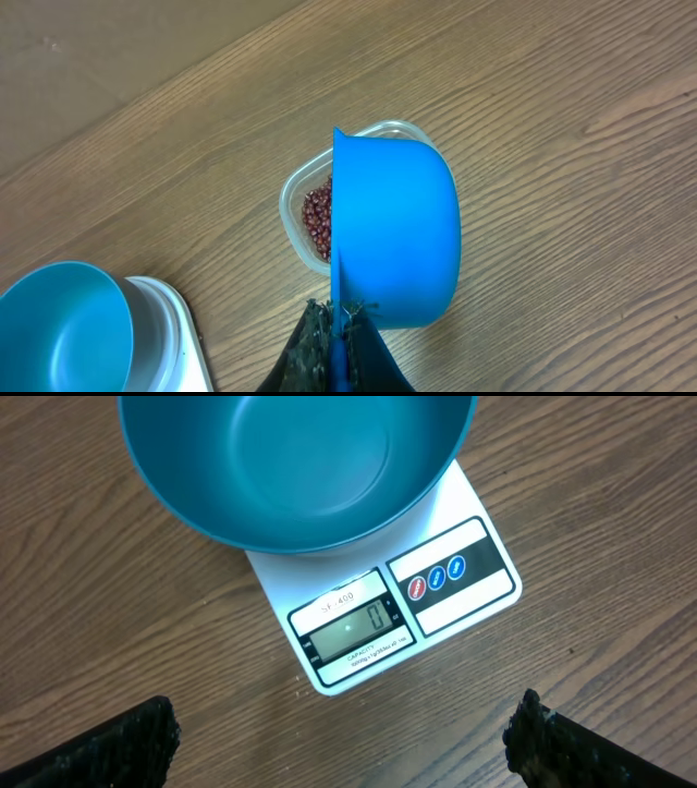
(1) After going 7 centimetres forward, am I still short of the display at (351, 632)?
A. Yes
B. No
Solution: A. Yes
(2) how far left or right do the fingers have to go to be in line with the label at (339, 600)
Solution: 0.6 centimetres left
(3) gripper axis vs the display at (351, 632): inside 2.3 centimetres?
A. Yes
B. No
Solution: B. No
(4) Forward distance along the approach axis, fingertips to the label at (339, 600)?
A. 13.5 centimetres
B. 29.3 centimetres
Solution: A. 13.5 centimetres
